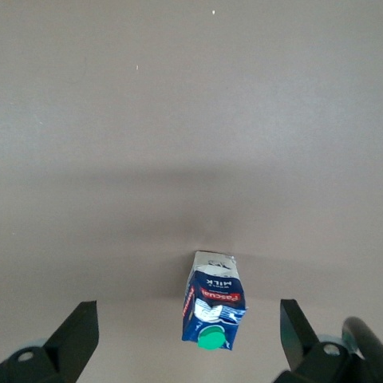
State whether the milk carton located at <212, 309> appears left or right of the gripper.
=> Looks like right.
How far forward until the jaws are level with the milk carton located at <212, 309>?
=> Something like 7.4 inches.
